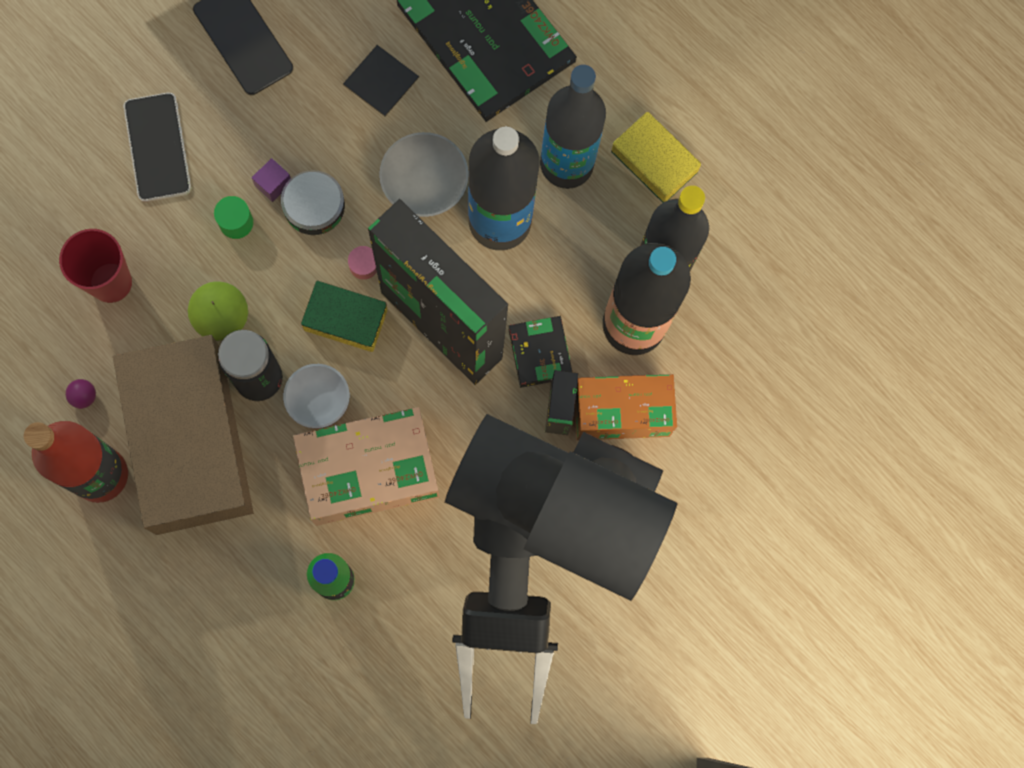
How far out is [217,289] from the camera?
6.563 feet

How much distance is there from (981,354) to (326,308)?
897 mm

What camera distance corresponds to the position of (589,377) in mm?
1983

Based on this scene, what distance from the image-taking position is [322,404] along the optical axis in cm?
203.8

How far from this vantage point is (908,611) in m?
2.009

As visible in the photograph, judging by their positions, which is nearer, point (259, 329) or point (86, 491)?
point (86, 491)

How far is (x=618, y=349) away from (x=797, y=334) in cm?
24.9

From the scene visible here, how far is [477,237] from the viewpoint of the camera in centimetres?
207.9

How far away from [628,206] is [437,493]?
48.8 centimetres

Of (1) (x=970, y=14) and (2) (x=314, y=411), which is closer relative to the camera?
(2) (x=314, y=411)

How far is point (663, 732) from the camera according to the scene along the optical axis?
6.454 ft

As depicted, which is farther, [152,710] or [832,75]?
[832,75]

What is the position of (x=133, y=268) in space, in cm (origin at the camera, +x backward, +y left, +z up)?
(-207.3, 51.7, 15.8)

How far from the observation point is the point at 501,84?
2122 millimetres

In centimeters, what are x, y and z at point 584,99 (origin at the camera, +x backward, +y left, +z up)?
(-186.3, -8.9, 34.9)

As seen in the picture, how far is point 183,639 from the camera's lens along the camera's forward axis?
197.3 cm

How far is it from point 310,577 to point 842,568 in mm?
702
